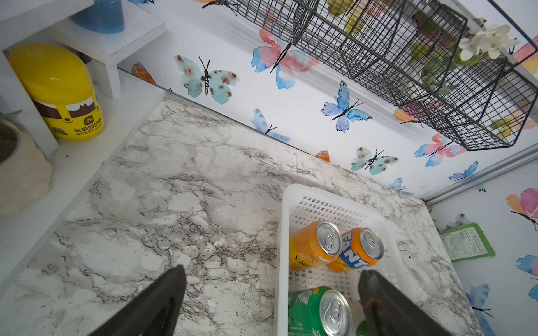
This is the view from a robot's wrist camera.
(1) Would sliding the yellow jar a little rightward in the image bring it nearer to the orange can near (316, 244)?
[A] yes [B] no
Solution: A
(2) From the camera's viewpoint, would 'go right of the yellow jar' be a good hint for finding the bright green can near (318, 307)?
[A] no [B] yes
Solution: B
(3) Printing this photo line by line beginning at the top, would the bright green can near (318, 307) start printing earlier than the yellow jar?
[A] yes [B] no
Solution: B
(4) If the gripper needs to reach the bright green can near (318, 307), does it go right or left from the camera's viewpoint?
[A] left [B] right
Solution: B
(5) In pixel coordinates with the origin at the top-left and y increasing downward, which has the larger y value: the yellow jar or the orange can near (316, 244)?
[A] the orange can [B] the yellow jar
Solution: A
